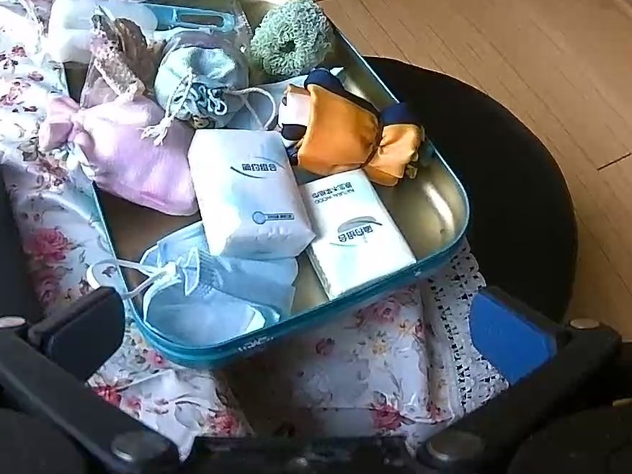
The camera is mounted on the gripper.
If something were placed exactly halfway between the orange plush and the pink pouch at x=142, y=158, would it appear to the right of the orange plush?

no

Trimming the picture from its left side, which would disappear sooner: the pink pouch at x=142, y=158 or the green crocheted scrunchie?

the pink pouch

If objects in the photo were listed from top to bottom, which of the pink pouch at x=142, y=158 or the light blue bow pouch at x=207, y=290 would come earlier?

the pink pouch

